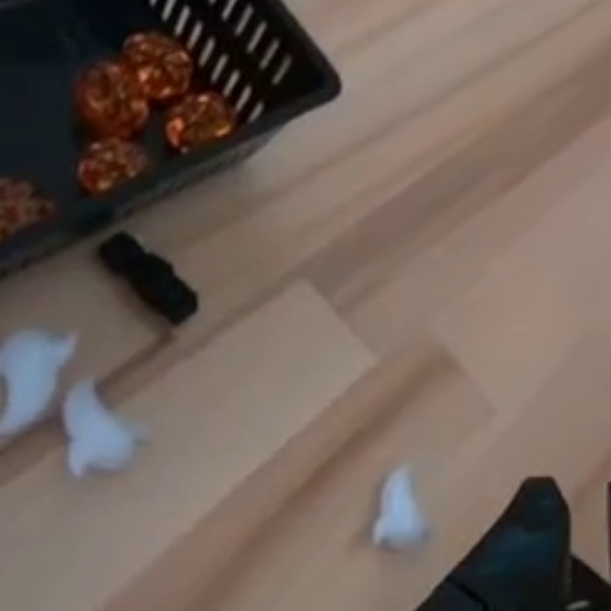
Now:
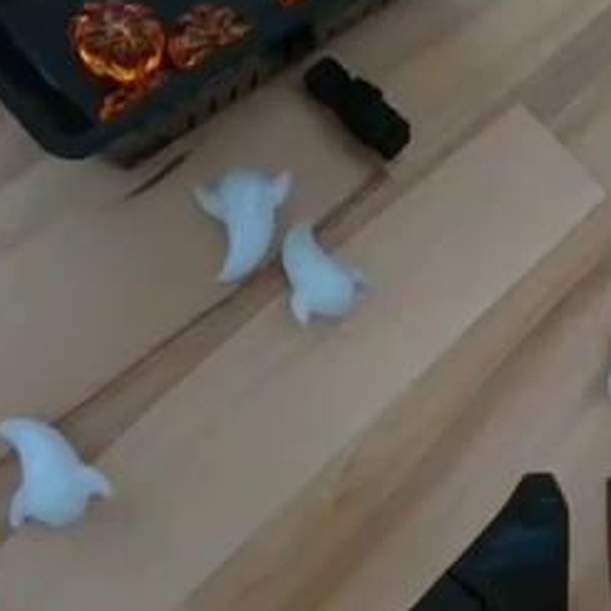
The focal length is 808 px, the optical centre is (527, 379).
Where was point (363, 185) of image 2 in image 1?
[149, 347]
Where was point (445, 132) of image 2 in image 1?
[232, 303]
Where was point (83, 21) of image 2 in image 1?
out of view
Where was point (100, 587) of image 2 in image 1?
out of view
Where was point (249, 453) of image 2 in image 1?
[10, 604]
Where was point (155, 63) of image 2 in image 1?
out of view
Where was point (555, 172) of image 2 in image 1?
[332, 340]
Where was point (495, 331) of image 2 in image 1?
[270, 483]
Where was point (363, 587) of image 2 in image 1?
out of view
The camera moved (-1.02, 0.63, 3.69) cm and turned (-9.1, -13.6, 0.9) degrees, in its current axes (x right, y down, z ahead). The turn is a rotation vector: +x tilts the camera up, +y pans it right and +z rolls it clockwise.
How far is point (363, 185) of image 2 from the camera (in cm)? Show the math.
In image 1: (149, 347)
Lens distortion: small
Corrected for the turn = (149, 347) rotated by (9.1, 13.6, -0.9) degrees = (357, 228)
Parallax in y = 228 − 185 = 43 px
Pixels from centre = 228 − 379 = -151 px
Depth = (focal length × move down − pixels from centre × move ahead) / parallax = (808 × 0.63 − (-151) × 3.69) / 43 = (509.04 − (-557.19)) / 43 = 1066.23 / 43 = 24.8 cm
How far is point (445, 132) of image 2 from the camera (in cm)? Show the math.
In image 1: (232, 303)
Lens distortion: small
Corrected for the turn = (232, 303) rotated by (9.1, 13.6, -0.9) degrees = (429, 181)
Parallax in y = 181 − 132 = 49 px
Pixels from centre = 181 − 379 = -198 px
Depth = (focal length × move down − pixels from centre × move ahead) / parallax = (808 × 0.63 − (-198) × 3.69) / 49 = (509.04 − (-730.62)) / 49 = 1239.66 / 49 = 25.3 cm
